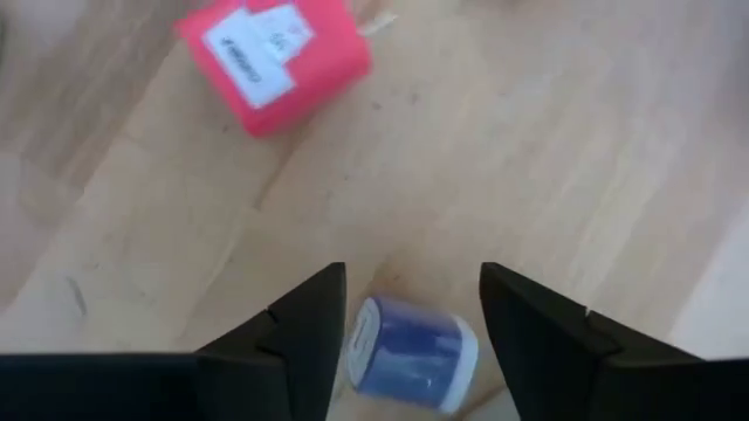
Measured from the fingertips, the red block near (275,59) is 2.6 in away.
